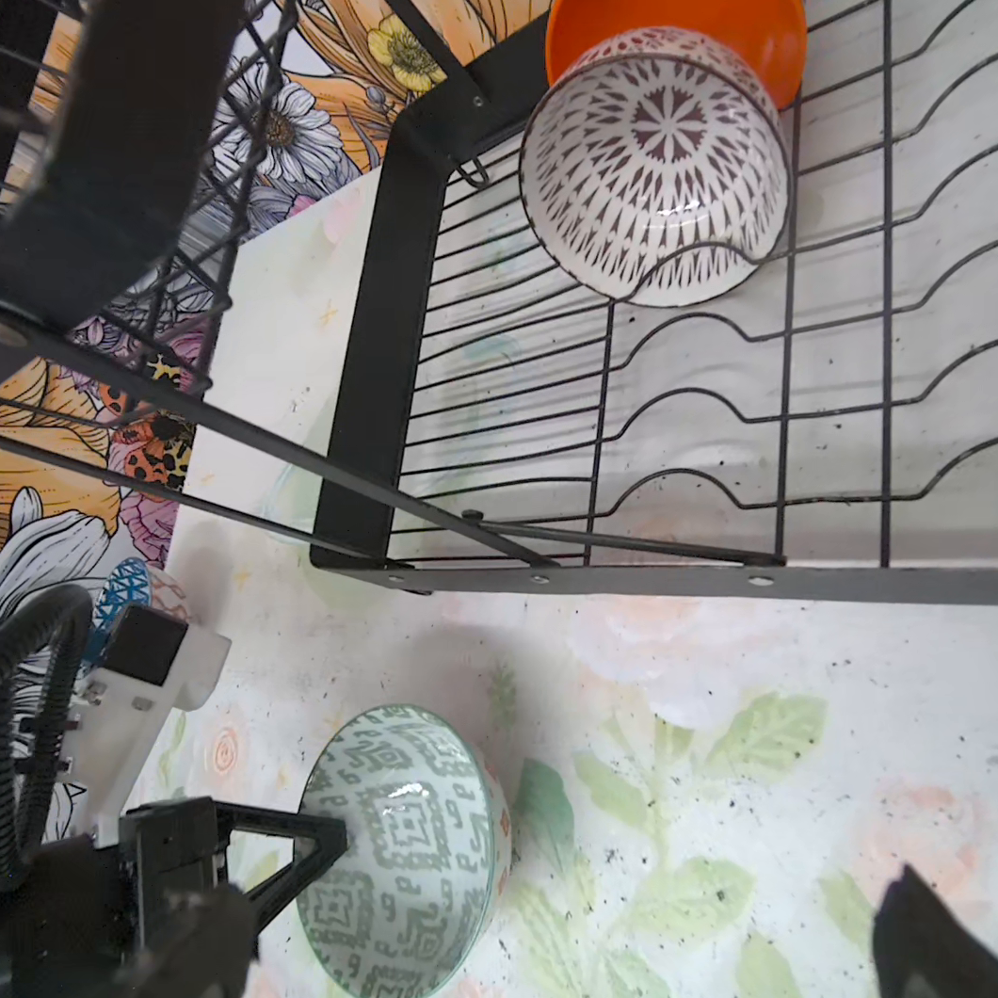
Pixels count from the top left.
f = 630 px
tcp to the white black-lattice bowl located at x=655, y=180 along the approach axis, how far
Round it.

11 in

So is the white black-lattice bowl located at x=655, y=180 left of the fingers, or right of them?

right

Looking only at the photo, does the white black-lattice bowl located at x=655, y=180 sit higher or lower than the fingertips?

higher

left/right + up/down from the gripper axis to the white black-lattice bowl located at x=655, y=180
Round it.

right 2 in; up 4 in

